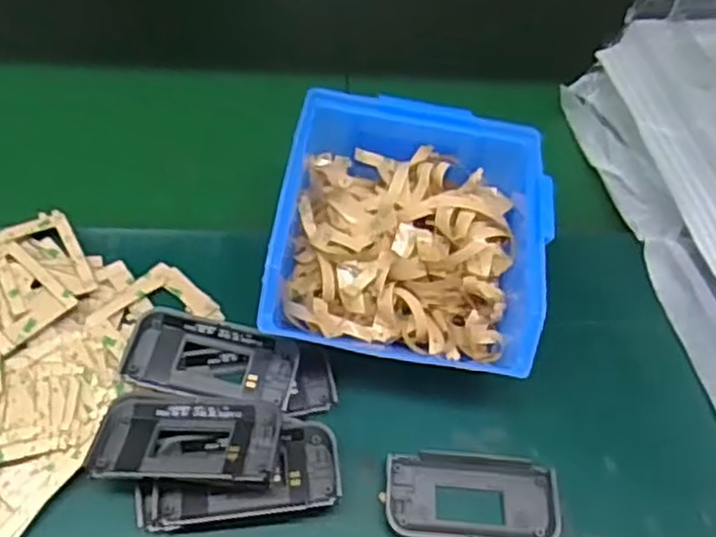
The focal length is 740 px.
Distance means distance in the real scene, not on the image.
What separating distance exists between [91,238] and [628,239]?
0.977 feet

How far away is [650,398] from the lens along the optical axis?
37.4 cm

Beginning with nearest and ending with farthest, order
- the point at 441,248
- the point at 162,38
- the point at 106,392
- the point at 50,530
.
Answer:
the point at 50,530 → the point at 106,392 → the point at 441,248 → the point at 162,38

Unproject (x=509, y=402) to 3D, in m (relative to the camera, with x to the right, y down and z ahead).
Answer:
(0.073, 0.065, 0.358)

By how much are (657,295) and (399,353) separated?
164 millimetres

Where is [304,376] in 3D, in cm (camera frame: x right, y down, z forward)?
(-2.5, 5.1, 35.1)

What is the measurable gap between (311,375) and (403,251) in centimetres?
7.5

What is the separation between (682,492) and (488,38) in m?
0.635

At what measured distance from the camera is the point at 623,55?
0.445 meters

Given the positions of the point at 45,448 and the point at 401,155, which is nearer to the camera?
the point at 45,448

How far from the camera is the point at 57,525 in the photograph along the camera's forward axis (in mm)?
300

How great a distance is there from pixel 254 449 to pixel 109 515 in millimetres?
66

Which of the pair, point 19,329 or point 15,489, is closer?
point 15,489

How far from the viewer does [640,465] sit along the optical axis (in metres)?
0.353

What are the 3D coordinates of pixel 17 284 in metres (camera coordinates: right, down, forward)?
(-0.159, 0.008, 0.346)

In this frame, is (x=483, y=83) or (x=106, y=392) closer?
(x=106, y=392)

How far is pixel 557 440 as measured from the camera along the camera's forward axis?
0.352 metres

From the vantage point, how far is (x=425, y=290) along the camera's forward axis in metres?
0.365

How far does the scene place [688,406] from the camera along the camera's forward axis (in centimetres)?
37.3

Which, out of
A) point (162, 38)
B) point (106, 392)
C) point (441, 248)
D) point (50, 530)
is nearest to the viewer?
point (50, 530)

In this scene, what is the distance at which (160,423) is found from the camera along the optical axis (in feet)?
1.026

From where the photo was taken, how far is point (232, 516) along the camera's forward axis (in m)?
0.305

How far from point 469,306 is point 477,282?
0.053 feet
